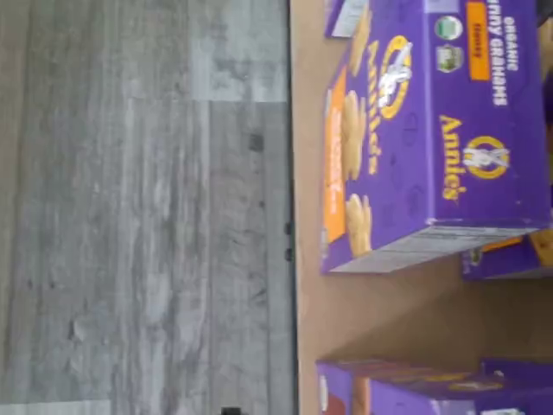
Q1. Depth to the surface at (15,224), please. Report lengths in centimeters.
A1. It's about 42.1 centimeters away.

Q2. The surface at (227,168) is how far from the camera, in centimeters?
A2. I'd estimate 45.2 centimeters.

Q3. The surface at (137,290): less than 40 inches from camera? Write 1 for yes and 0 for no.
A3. 1

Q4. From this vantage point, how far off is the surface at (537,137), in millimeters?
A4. About 191 millimeters.

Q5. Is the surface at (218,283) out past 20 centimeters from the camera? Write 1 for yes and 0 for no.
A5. 1

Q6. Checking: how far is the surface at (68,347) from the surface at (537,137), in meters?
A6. Close to 0.362 meters.

